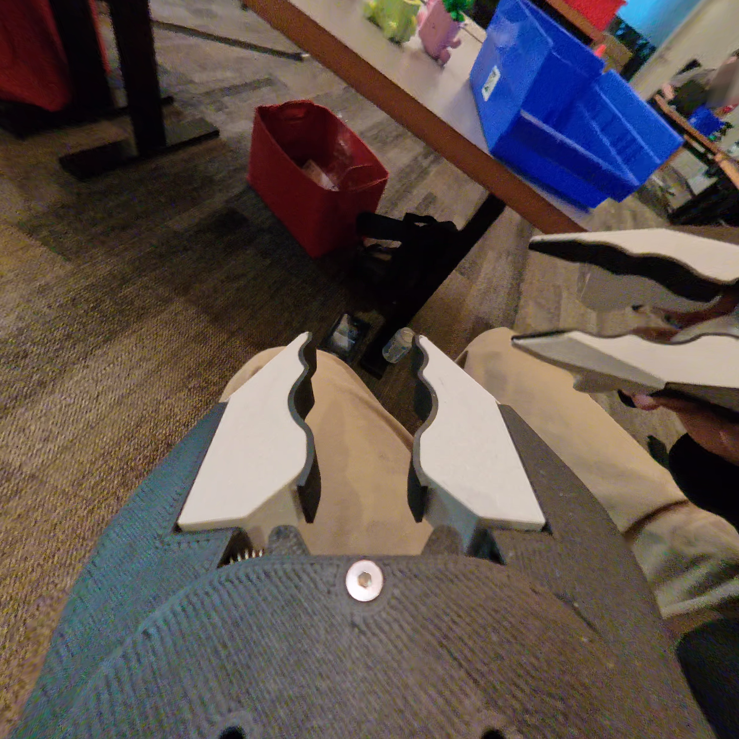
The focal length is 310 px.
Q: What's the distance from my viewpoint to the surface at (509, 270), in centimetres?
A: about 164.2 cm
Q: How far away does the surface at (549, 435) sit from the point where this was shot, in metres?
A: about 0.313 m
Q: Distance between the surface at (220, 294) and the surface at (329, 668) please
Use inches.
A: about 39.8 in
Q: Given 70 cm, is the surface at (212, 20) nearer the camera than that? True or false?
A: false
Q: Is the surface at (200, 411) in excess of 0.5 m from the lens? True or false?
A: true
